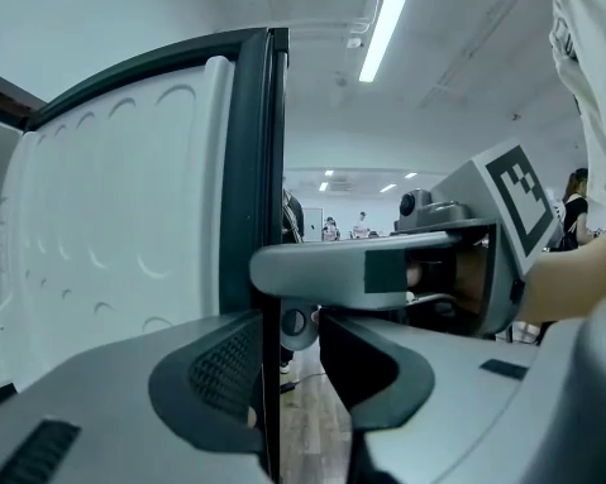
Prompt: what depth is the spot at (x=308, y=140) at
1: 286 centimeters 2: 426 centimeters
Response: 1

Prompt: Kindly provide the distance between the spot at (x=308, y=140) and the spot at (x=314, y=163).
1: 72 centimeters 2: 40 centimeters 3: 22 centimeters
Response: 2

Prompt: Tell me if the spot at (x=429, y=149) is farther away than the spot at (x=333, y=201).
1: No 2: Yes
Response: 1

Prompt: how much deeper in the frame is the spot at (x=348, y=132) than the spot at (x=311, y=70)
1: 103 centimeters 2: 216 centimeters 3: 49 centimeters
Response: 1

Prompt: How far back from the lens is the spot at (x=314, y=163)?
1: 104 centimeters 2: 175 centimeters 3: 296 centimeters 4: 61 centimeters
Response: 3

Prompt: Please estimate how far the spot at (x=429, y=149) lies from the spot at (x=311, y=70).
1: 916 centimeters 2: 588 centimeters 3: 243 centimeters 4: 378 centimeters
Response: 3

